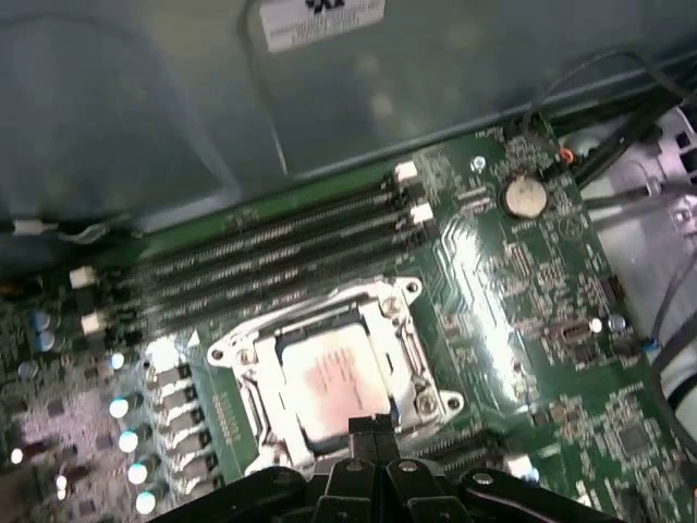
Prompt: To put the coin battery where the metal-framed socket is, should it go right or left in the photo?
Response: Left

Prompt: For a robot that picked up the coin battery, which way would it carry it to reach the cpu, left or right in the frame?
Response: Left

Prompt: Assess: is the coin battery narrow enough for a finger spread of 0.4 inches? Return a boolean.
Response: False

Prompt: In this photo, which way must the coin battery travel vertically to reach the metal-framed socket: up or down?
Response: Down

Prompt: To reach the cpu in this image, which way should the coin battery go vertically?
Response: Down

